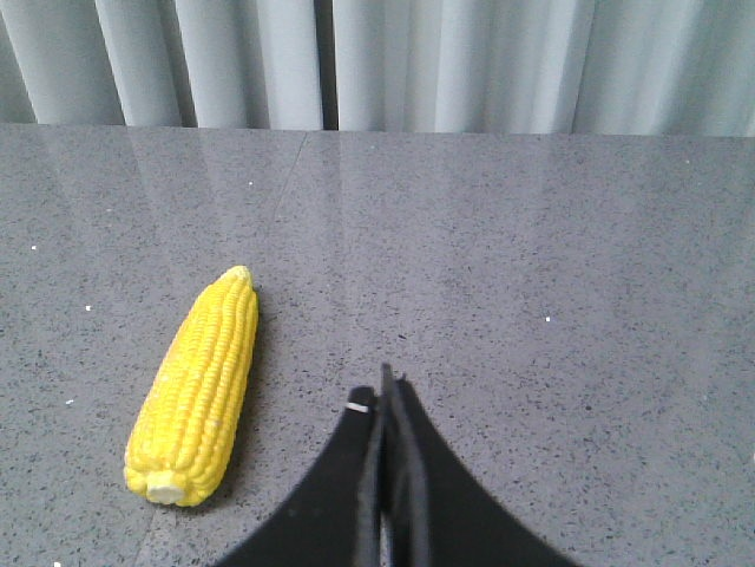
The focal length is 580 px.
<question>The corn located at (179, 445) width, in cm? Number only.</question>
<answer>4.9</answer>
